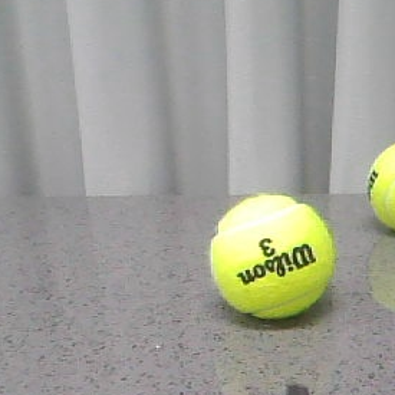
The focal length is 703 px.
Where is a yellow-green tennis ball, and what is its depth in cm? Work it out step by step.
Location: (272, 256)
Endpoints: (210, 256), (335, 256)
Size in pixels = 335 - 210 = 125 px
Actual size ≈ 7.0 cm
Distance from the camera = focal length * actual size / size in pixels = 703 * 7.0 / 125 = 39.4 cm
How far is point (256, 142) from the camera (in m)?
0.654
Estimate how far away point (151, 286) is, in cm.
47.0
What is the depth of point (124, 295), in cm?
45.8
